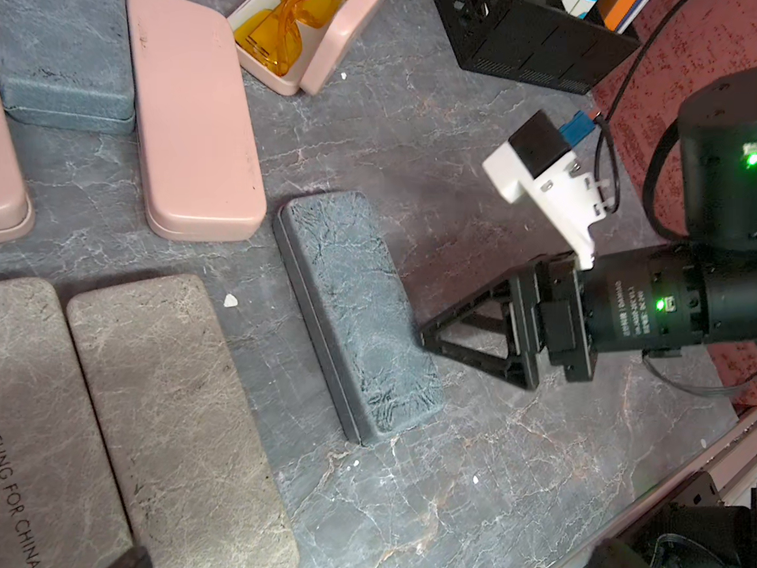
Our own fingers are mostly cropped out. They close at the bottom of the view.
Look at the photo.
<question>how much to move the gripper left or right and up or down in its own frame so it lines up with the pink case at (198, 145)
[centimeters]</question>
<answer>11.0cm left, 5.2cm up</answer>
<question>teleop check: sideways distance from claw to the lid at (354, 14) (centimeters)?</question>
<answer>1.3cm left</answer>
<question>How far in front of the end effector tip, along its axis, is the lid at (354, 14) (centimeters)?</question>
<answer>Approx. 30.5cm</answer>
